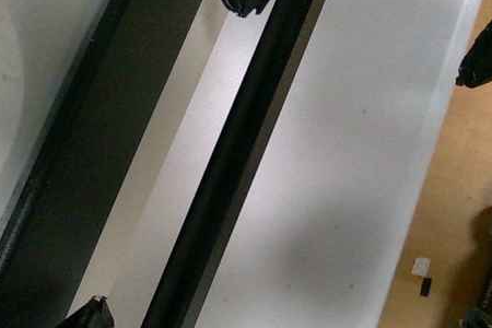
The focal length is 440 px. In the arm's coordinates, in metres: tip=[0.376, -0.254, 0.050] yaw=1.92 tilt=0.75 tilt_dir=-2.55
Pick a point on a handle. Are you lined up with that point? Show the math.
Handle: at (206, 218)
Where the gripper would land if it went straight down: (307, 301)
Error right in the picture ≈ -0.013 m
Error up in the picture ≈ 0.017 m
Picture right, in the arm's axes = (cos(yaw), sin(yaw)) = (cos(1.92), sin(1.92)) = (-0.342, 0.940)
Picture up, in the arm's axes = (-sin(yaw), cos(yaw)) = (-0.940, -0.342)
Move = error right · picture right + error up · picture up = -0.013 · (-0.342, 0.940) + 0.017 · (-0.940, -0.342) = (-0.012, -0.018) m
Goal = tip + move = (0.376, -0.254) + (-0.012, -0.018) = (0.364, -0.272) m
Distance to move = √((-0.012)² + (-0.018)²) = 0.022 m
Lined up (within 0.02 m)? 0.022 ≥ 0.02, so no
